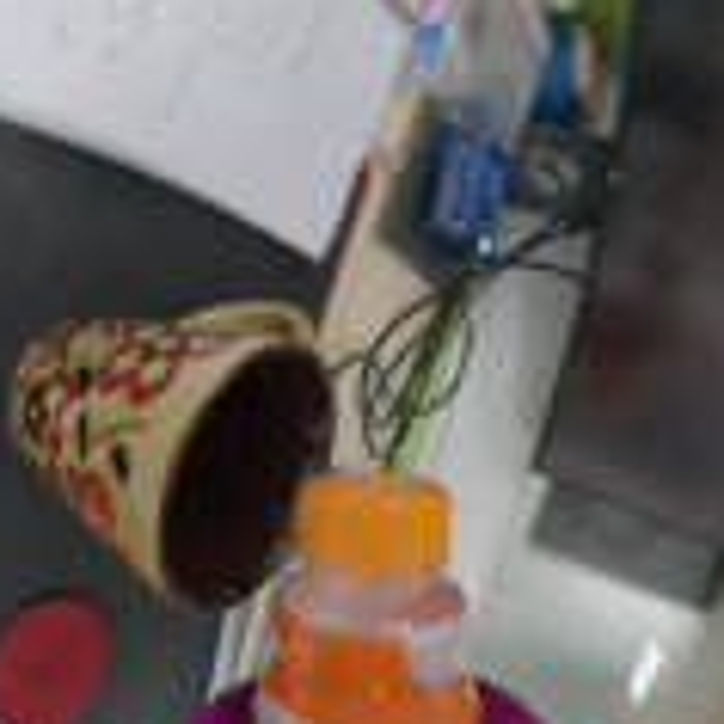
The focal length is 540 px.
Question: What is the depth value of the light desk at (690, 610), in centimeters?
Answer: roughly 43.7 cm

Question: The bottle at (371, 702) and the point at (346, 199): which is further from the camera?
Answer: the point at (346, 199)

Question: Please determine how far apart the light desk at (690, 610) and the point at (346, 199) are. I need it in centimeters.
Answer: roughly 50.9 cm

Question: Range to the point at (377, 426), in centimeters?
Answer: roughly 49.4 cm

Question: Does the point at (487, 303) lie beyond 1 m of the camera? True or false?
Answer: false

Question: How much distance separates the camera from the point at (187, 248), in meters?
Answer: roughly 0.239 m

